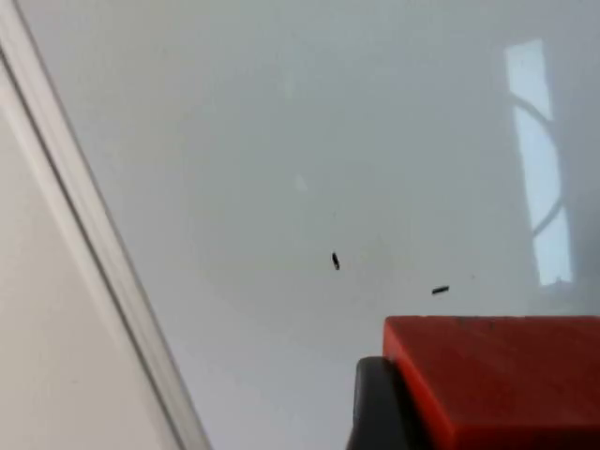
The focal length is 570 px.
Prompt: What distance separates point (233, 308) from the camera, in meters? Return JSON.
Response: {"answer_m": 0.204}

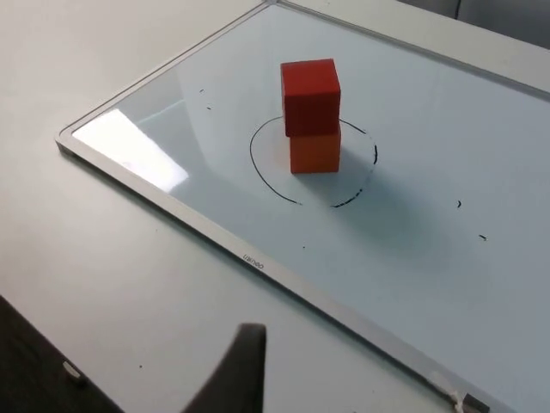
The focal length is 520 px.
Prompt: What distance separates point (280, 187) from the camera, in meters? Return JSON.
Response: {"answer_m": 0.523}

